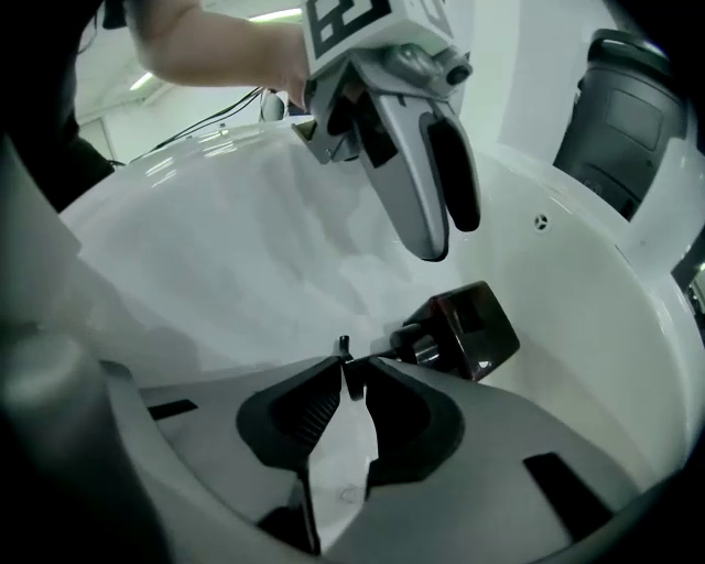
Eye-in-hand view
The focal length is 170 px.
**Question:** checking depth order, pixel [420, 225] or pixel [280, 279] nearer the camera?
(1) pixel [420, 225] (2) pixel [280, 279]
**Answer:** 1

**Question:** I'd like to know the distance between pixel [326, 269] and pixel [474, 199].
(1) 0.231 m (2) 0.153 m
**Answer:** 2

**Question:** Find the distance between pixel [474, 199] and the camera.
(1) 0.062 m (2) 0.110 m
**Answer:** 2

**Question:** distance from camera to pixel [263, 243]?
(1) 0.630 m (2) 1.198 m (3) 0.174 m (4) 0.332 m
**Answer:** 3

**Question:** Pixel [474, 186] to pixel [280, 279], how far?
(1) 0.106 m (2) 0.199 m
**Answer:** 2

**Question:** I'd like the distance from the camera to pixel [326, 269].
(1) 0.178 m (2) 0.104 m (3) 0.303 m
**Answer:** 1

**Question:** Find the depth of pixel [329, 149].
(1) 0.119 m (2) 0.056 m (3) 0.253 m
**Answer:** 1

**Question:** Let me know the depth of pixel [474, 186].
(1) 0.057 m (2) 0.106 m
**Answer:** 2

